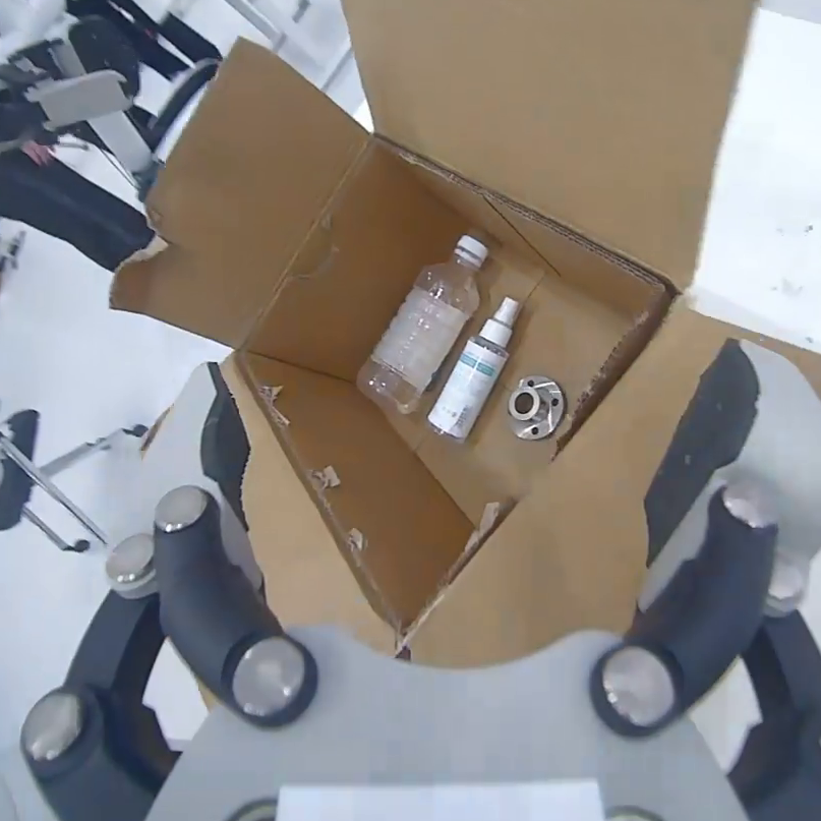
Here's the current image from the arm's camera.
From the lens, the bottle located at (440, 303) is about 18.4 inches away.
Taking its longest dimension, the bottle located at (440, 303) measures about 7.2 inches.
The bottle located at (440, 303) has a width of 2.5 inches.
